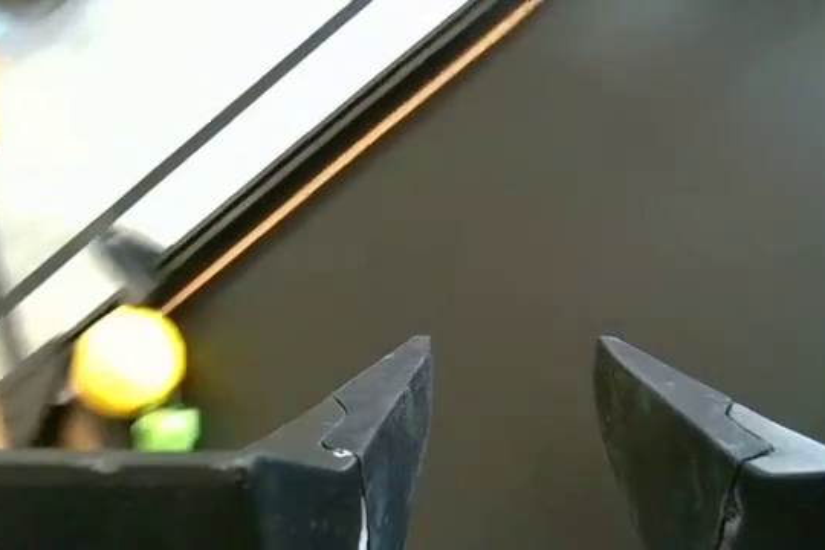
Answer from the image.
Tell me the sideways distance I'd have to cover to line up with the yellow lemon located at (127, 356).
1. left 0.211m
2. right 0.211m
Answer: 1
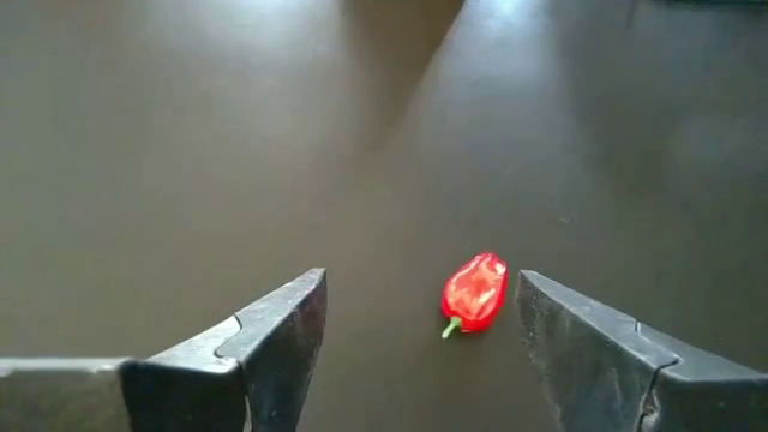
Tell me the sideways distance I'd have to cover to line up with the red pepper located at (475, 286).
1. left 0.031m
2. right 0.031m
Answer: 2
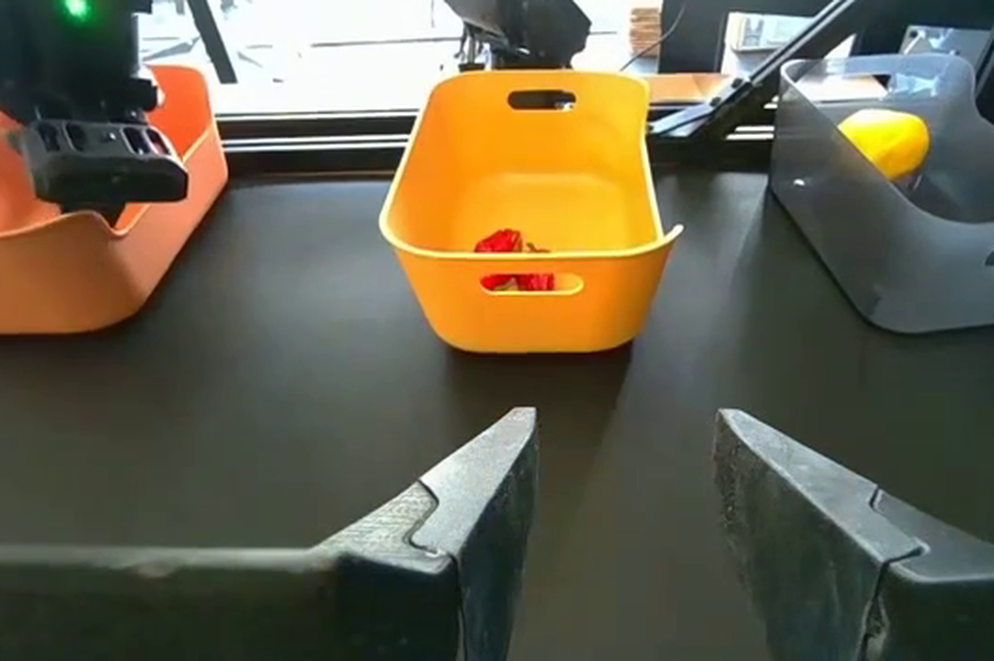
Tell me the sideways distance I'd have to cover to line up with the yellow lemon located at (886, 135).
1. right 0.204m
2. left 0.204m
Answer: 1
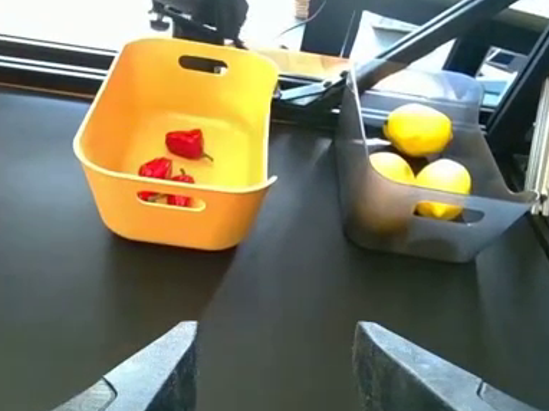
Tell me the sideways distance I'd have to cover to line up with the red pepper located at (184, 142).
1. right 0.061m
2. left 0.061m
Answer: 2
